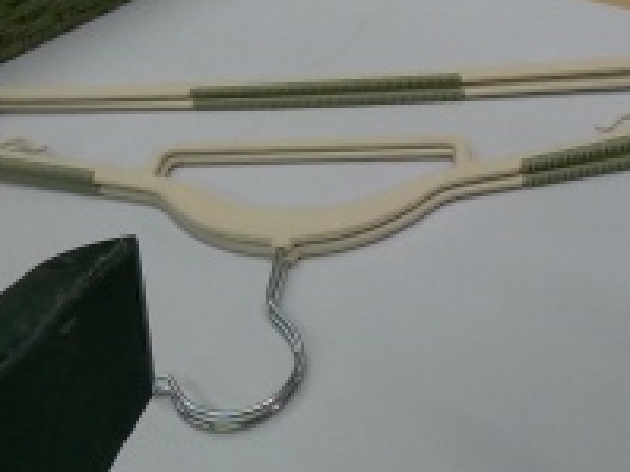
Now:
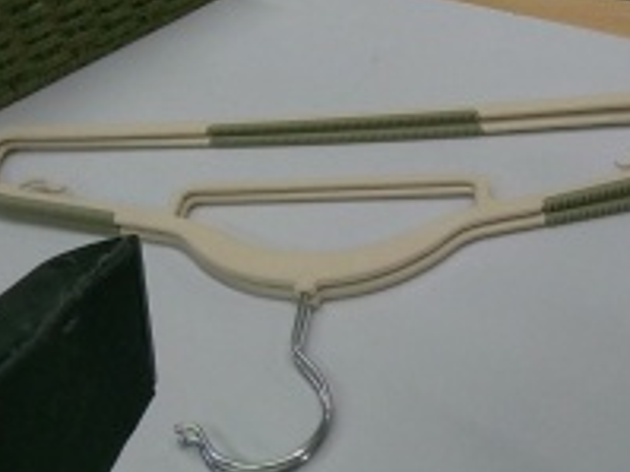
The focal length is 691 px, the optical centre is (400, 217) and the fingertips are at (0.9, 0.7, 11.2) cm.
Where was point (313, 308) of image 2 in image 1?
[289, 264]
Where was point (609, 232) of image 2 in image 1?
[587, 194]
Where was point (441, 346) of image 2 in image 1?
[415, 302]
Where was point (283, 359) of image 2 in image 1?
[257, 312]
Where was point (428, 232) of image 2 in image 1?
[406, 192]
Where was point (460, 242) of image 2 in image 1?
[439, 201]
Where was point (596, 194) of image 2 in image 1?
[574, 156]
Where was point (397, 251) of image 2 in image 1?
[374, 210]
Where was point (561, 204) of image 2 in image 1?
[538, 165]
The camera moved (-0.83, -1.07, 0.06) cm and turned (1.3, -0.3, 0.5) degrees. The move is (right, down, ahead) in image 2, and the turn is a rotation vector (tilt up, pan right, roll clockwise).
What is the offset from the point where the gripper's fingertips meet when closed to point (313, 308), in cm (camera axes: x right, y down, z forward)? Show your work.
Match in image 1: (289, 264)
Lens distortion: small
With the camera's turn undone = (289, 264) rotated by (-1.3, 0.3, -0.5) degrees = (293, 281)
Disparity in y = 281 - 308 = -27 px
Pixels from centre = 281 - 217 = 64 px
Depth = (focal length * move down - pixels from centre * move ahead) / disparity = (691 * (-1.07) - 64 * 0.06) / (-27) = (-739.37 - 3.84) / (-27) = -743.21 / (-27) = 27.5 cm
Right of the camera = (x - centre x) * depth / focal length = (313 - 400) * 27.5 / 691 = -3.5 cm
Down from the camera = (y - centre y) * depth / focal length = (308 - 217) * 27.5 / 691 = 3.6 cm
From the fingertips = (right, down, depth) - fingertips = (-3.5, 3.6, 27.5) - (0.9, 0.7, 11.2) = (-4.4, 2.9, 16.3) cm
Between the fingers? no
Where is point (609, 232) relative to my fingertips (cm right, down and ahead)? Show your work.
Match in image 1: (587, 194)
Lens distortion: small
With the camera's turn undone = (587, 194) rotated by (-1.3, 0.3, -0.5) degrees = (591, 208)
Disparity in y = 208 - 232 = -24 px
Pixels from centre = 208 - 217 = -9 px
Depth = (focal length * move down - pixels from centre * move ahead) / disparity = (691 * (-1.07) - (-9) * 0.06) / (-24) = (-739.37 - (-0.54)) / (-24) = -738.83 / (-24) = 30.8 cm
Right of the camera = (x - centre x) * depth / focal length = (609 - 400) * 30.8 / 691 = 9.3 cm
Down from the camera = (y - centre y) * depth / focal length = (232 - 217) * 30.8 / 691 = 0.7 cm
From the fingertips = (right, down, depth) - fingertips = (9.3, 0.7, 30.8) - (0.9, 0.7, 11.2) = (8.4, 0.0, 19.6) cm
Between the fingers? no
